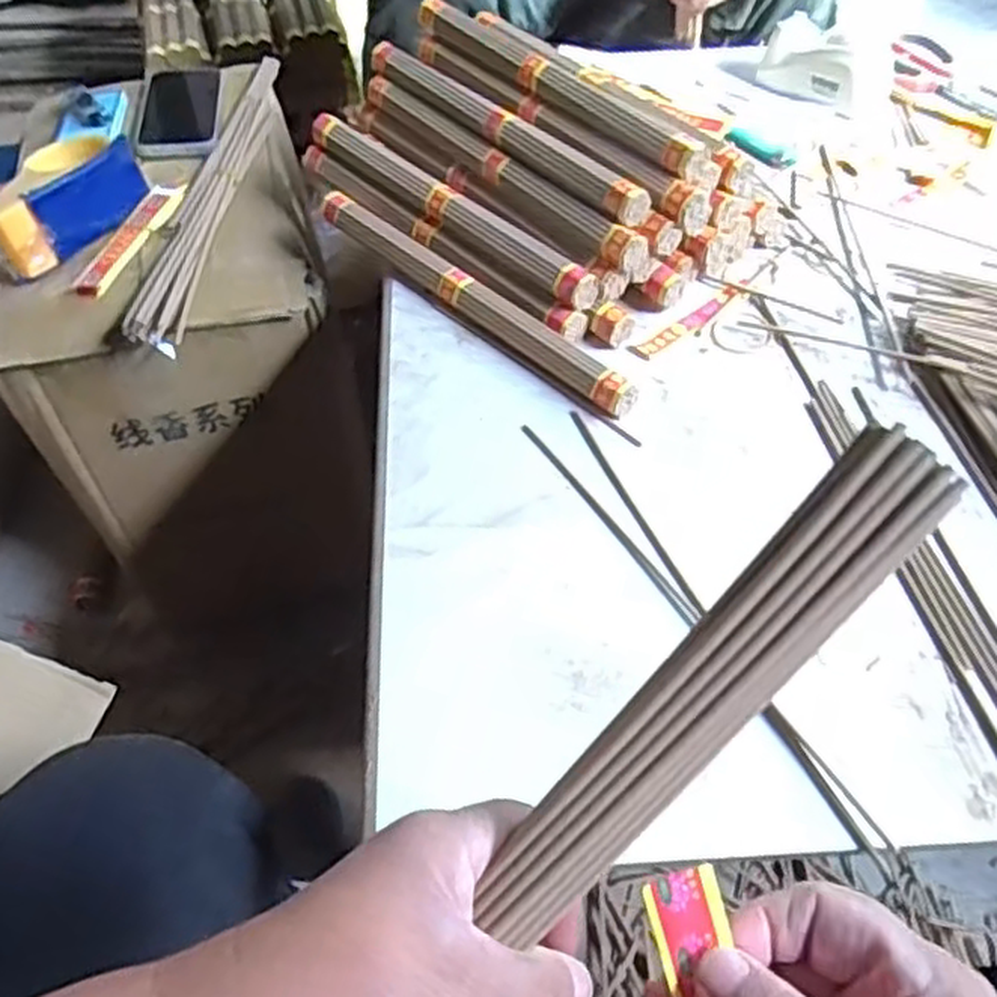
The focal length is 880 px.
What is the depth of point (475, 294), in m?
0.635
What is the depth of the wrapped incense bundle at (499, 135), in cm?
67.9
